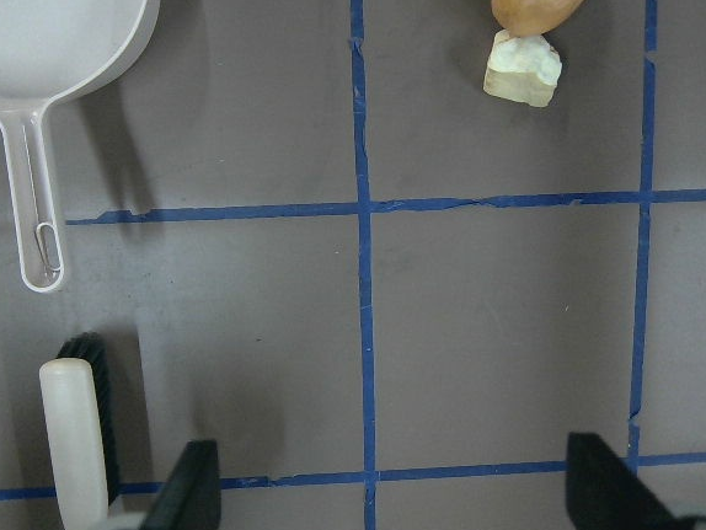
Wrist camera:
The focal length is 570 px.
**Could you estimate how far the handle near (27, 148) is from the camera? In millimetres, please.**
Somewhere near 395 millimetres.

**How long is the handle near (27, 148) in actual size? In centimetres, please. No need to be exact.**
Around 13 centimetres long.

